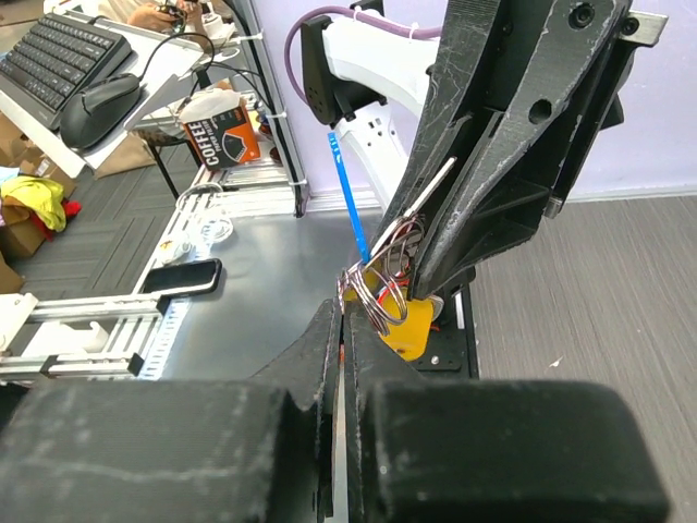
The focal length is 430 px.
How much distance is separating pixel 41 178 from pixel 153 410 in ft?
9.612

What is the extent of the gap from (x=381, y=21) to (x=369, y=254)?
33.3cm

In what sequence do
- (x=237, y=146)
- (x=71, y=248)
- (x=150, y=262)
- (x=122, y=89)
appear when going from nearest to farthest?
(x=122, y=89), (x=150, y=262), (x=237, y=146), (x=71, y=248)

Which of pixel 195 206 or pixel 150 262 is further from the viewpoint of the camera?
pixel 195 206

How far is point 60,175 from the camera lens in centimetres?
257.4

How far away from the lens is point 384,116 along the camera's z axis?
508 mm

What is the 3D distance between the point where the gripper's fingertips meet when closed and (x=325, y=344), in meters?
0.049

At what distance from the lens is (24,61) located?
0.615m

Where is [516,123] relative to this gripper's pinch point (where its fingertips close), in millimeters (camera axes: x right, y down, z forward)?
(65, -70, 10)

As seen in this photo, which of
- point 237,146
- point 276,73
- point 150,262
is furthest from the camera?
point 237,146

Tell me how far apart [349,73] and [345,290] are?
13.83 inches

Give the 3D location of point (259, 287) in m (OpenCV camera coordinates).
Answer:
(-0.159, 0.046, 0.751)

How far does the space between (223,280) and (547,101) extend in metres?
0.697

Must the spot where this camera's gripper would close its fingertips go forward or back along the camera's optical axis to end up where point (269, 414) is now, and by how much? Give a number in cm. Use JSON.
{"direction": "back", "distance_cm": 10.8}

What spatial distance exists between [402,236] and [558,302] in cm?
55.0

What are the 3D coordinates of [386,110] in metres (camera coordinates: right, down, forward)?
(0.043, -0.180, 0.509)

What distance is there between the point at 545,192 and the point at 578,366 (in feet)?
1.503

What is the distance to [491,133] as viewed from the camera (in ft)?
0.539

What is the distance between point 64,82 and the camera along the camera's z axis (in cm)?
52.1

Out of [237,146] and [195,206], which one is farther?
[237,146]

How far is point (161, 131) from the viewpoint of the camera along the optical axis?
152.3 centimetres

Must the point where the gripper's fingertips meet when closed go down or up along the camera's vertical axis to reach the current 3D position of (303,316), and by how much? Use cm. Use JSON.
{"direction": "down", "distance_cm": 7.2}

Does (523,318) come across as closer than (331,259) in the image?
Yes

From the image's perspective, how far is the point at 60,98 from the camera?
0.507m

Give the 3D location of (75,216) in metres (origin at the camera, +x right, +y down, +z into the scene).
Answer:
(-1.599, -0.260, 2.461)

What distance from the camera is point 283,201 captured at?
90.1 cm

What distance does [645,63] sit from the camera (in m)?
0.632
